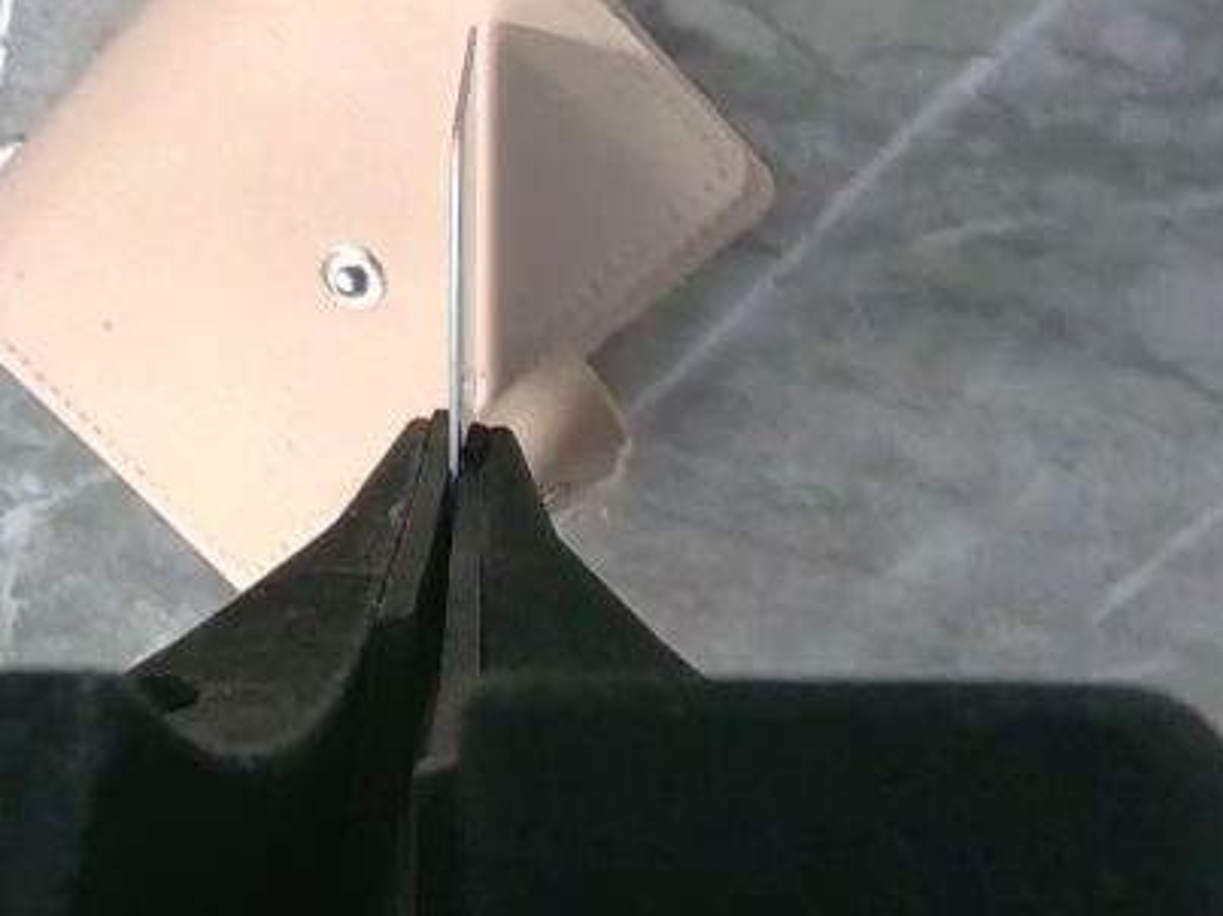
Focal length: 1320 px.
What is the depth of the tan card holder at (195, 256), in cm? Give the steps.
Real span ≈ 9.3 cm
Edge pixels: (144, 12), (620, 463)
Span in the image = √((620 − 144)² + (463 − 12)²) = 656 px
Depth = focal length × real span / span in the image = 1320 × 9.3 / 656 = 18.7 cm
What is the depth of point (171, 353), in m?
0.193
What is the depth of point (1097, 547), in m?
0.203
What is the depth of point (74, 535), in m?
0.236
